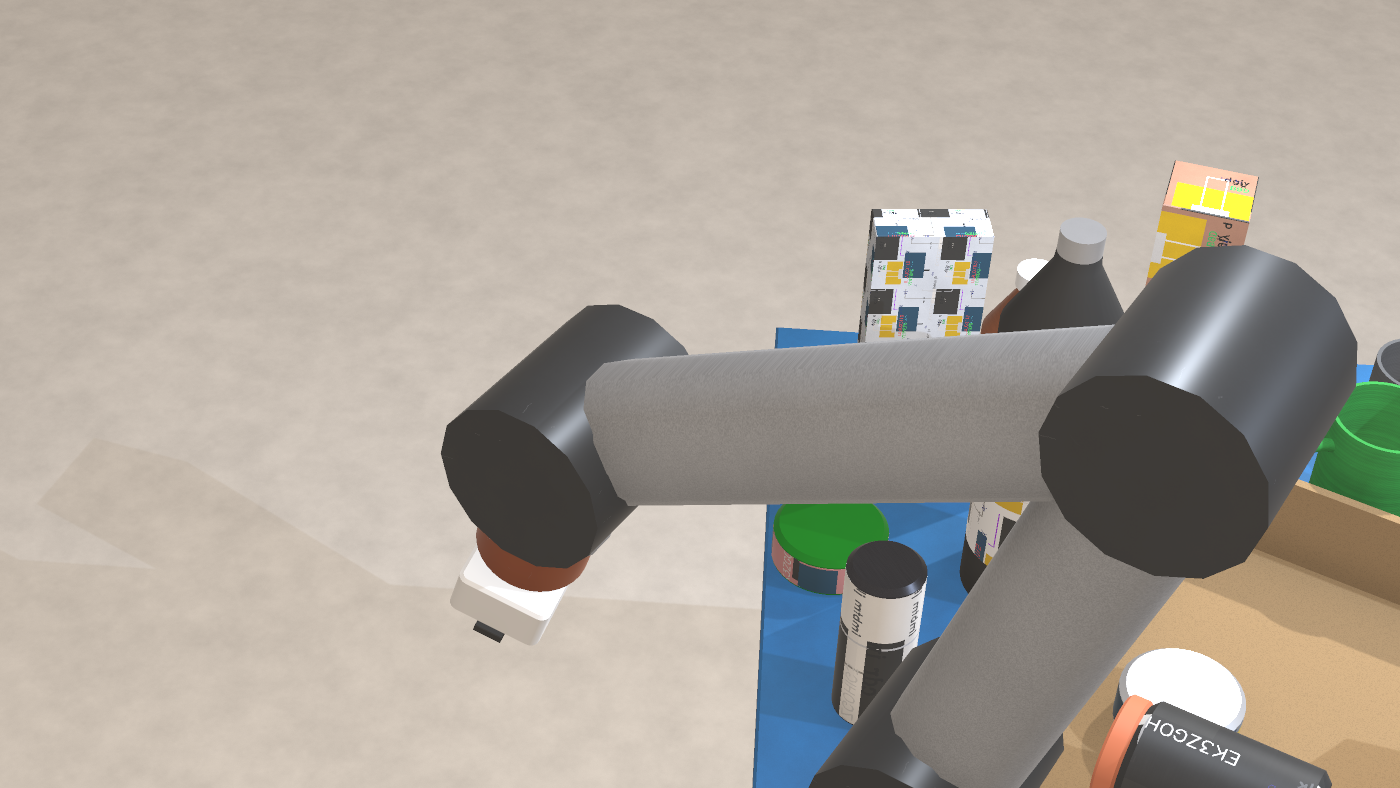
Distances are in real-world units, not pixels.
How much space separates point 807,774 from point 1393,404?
53.9 centimetres

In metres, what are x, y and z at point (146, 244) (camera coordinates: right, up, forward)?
(-0.888, 0.240, 3.297)

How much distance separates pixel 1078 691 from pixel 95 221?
8.677ft

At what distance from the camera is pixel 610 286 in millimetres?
3253

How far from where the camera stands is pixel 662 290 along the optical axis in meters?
3.25

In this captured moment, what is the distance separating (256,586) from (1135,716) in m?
1.65

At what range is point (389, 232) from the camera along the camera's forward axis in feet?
10.98

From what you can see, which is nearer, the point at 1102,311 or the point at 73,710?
the point at 1102,311

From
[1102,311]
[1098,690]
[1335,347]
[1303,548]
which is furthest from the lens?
[1303,548]

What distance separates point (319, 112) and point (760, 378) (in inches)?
107.66

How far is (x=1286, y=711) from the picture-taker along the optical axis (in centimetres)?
141.9

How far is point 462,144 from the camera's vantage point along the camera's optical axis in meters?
3.56

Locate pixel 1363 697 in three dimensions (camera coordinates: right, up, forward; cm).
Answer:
(46.3, -21.2, 143.2)

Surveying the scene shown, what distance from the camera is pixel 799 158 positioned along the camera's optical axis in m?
3.56

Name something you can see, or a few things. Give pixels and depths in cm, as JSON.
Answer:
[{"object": "box", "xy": [925, 273], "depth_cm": 158.8}]

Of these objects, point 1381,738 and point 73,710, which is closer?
point 1381,738

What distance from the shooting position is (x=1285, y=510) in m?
1.51

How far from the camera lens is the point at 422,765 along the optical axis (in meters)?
2.49
